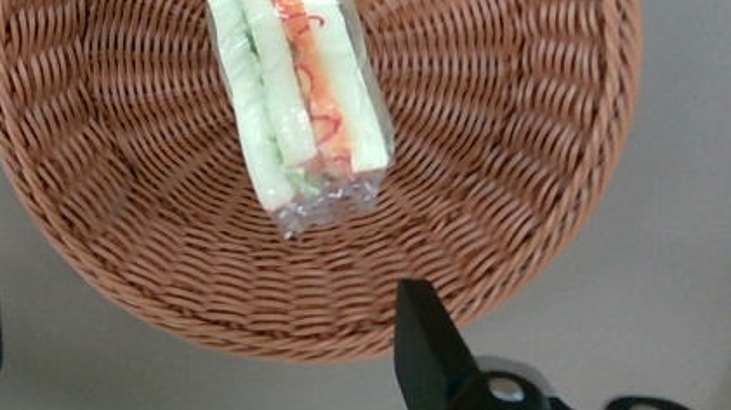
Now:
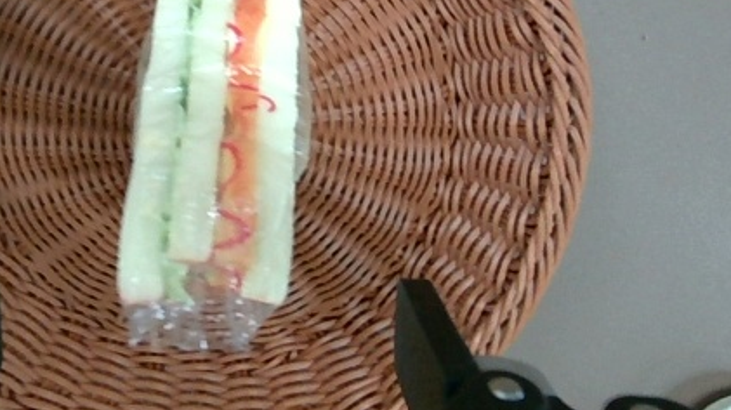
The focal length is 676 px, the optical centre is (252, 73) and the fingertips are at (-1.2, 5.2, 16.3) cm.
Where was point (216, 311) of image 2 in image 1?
[335, 188]
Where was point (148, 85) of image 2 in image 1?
[221, 48]
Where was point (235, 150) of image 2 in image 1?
[305, 67]
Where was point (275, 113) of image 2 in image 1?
[326, 25]
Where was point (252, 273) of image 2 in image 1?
[354, 151]
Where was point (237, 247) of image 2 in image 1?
[334, 137]
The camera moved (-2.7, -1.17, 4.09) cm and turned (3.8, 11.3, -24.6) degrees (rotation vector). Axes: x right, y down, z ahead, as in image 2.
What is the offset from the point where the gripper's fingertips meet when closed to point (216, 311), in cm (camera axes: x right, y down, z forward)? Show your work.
Match in image 1: (335, 188)
Lens distortion: small
Corrected for the turn = (335, 188) rotated by (-3.8, -11.3, 24.6) degrees = (139, 230)
Shift in y = 230 - 311 = -81 px
Pixels from centre = 230 - 73 = 157 px
Depth = (focal length * move down - pixels from centre * move ahead) / shift = (676 * (-1.17) - 157 * 4.09) / (-81) = (-790.92 - 642.13) / (-81) = -1433.05 / (-81) = 17.7 cm
Right of the camera = (x - centre x) * depth / focal length = (216 - 252) * 17.7 / 676 = -0.9 cm
Down from the camera = (y - centre y) * depth / focal length = (311 - 73) * 17.7 / 676 = 6.2 cm
From the fingertips = (right, down, depth) - fingertips = (-0.9, 6.2, 17.7) - (-1.2, 5.2, 16.3) = (0.3, 1.0, 1.4) cm
Between the fingers? maybe
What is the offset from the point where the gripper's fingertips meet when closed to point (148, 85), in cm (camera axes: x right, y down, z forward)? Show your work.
Match in image 1: (221, 48)
Lens distortion: small
Corrected for the turn = (221, 48) rotated by (-3.8, -11.3, 24.6) degrees = (93, 52)
Shift in x = 93 - 148 = -55 px
Pixels from centre = 93 - 252 = -159 px
Depth = (focal length * move right - pixels from centre * move ahead) / shift = (676 * (-2.7) - (-159) * 4.09) / (-55) = (-1825.2 - (-650.31)) / (-55) = -1174.89 / (-55) = 21.4 cm
Right of the camera = (x - centre x) * depth / focal length = (148 - 252) * 21.4 / 676 = -3.3 cm
Down from the camera = (y - centre y) * depth / focal length = (85 - 73) * 21.4 / 676 = 0.4 cm
From the fingertips = (right, down, depth) - fingertips = (-3.3, 0.4, 21.4) - (-1.2, 5.2, 16.3) = (-2.1, -4.8, 5.1) cm
Between the fingers? no
